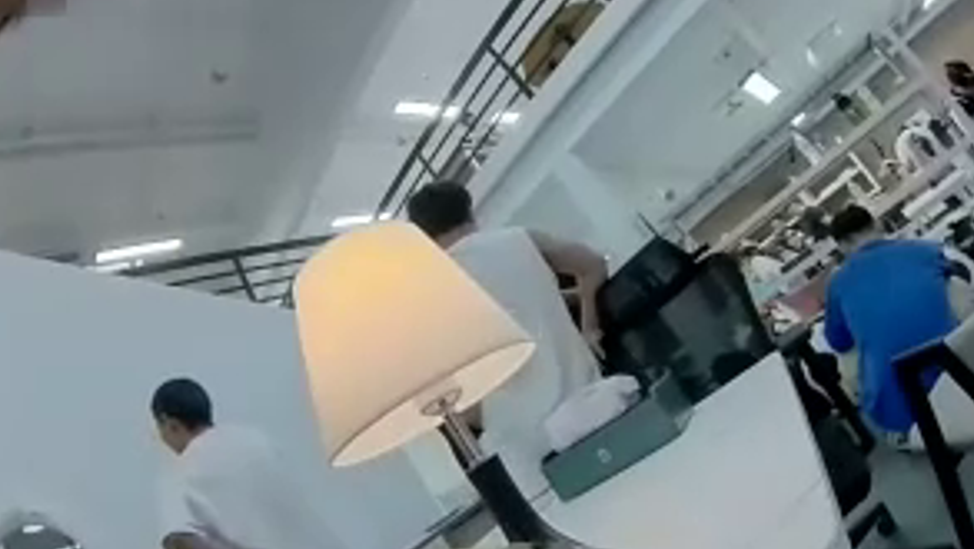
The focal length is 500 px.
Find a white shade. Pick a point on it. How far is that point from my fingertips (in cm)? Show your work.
Where the fingertips would meet: pixel (526, 540), depth ≈ 10.7 cm
White shade: pixel (400, 327), depth ≈ 36.6 cm
Ahead = object depth - fingertip depth = 36.6 - 10.7 = 25.9 cm
Right of the fingertips ≈ -11.0 cm
Down from the fingertips ≈ -3.5 cm
Straight-line distance = √(ahead² + right² + down²) = √(25.9² + (-11.0)² + (-3.5)²) = 28.4 cm
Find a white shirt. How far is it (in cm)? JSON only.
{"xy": [237, 494], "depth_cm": 109.9}
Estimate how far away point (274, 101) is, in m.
4.701
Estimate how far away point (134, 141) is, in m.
4.176
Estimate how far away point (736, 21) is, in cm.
318.4
